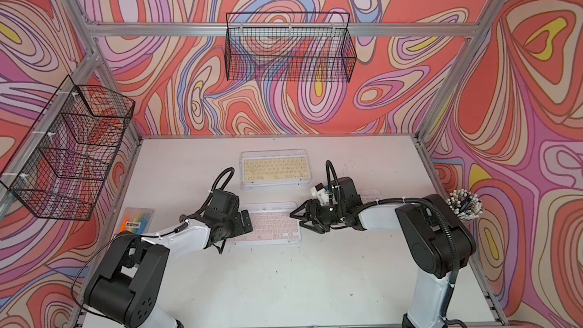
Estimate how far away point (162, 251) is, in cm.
47.6
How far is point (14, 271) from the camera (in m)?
0.664
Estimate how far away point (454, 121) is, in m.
1.052
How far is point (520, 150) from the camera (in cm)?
77.6
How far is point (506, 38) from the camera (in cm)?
82.7
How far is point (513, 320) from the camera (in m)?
0.824
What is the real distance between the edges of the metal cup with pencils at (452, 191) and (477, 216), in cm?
8.7
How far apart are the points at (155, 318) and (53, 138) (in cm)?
50.1
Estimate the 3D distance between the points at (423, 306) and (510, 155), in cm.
50.0
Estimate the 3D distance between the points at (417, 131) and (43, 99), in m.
1.292
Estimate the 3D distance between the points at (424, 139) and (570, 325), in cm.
75.4
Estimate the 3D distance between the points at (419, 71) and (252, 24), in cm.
60.4
